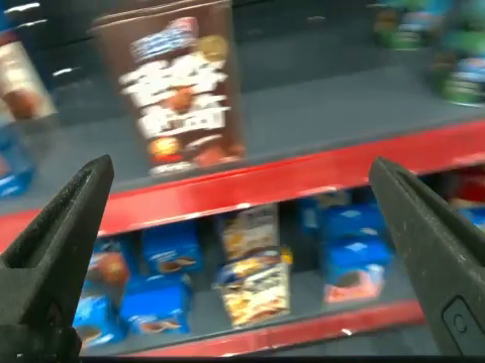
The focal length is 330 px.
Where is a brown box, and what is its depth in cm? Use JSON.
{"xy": [165, 39], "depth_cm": 23.4}
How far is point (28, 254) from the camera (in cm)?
8.4
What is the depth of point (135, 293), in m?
0.578
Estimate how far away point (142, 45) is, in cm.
23.5
